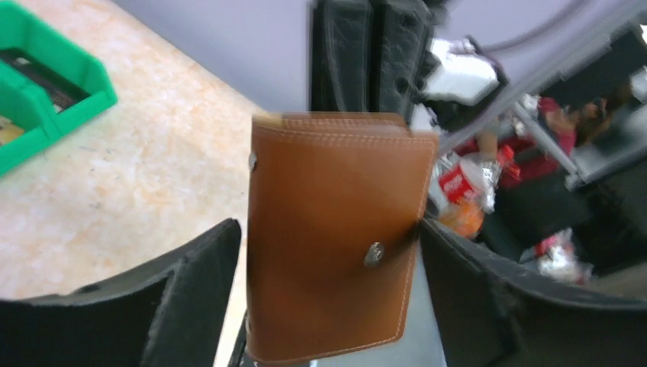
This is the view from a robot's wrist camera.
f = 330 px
**what is distance of the folded card holder at (336, 229) to the camera
(Unit: inches)**
4.9

**checking depth order, the surface at (507, 66) or the surface at (490, 66) nearer the camera?**
surface at (490, 66)

**Which is the closer of the two, the surface at (231, 146) or the green bin at (46, 99)?**
green bin at (46, 99)

**Which of the surface at (62, 207) and the surface at (603, 144) is at the front, depth-wise?**
surface at (62, 207)

**dist the green bin at (46, 99) to the folded card holder at (336, 229)? (Unit: inches)**
19.9

**I'm wondering how far the surface at (231, 146) is from the surface at (507, 66). (Unit: inches)**
26.0

**Does the surface at (368, 160) sit beyond the 2.2 inches mark from the camera?**
yes

